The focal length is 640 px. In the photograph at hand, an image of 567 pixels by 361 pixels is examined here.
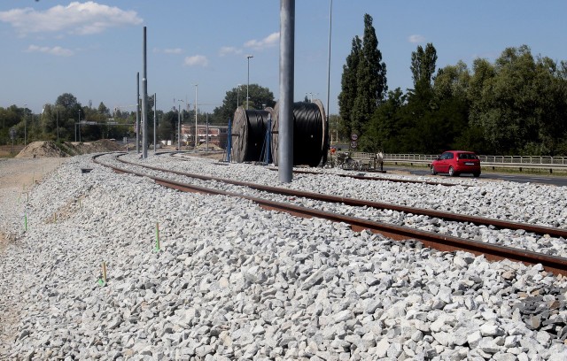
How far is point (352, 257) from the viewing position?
24.0 feet

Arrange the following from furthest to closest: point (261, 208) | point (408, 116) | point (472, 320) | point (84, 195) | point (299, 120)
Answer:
point (408, 116) > point (299, 120) > point (84, 195) > point (261, 208) > point (472, 320)

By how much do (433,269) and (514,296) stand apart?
1023mm

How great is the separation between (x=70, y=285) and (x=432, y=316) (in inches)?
274

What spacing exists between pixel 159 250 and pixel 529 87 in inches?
2440

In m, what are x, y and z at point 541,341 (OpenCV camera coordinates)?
(1.93, 1.21, 4.82)

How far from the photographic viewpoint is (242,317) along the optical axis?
21.0 ft

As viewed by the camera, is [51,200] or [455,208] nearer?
[455,208]

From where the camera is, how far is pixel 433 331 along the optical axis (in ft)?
16.6

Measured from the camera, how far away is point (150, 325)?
715cm

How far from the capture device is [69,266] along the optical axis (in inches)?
466

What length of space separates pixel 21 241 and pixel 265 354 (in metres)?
12.8

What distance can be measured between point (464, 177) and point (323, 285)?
27266 millimetres

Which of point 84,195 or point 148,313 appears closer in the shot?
point 148,313

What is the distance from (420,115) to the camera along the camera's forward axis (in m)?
71.5

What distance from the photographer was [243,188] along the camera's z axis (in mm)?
18141

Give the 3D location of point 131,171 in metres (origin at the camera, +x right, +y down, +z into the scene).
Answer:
(-7.01, -0.43, 29.75)

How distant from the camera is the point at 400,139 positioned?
7038 cm

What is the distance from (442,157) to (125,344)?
30.6m

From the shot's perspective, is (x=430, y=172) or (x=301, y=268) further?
(x=430, y=172)

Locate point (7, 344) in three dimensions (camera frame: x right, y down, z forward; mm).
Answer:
(-3624, 2158, 8469)

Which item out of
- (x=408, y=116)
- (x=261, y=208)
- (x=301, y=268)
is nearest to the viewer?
(x=301, y=268)

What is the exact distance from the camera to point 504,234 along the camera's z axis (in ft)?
32.6
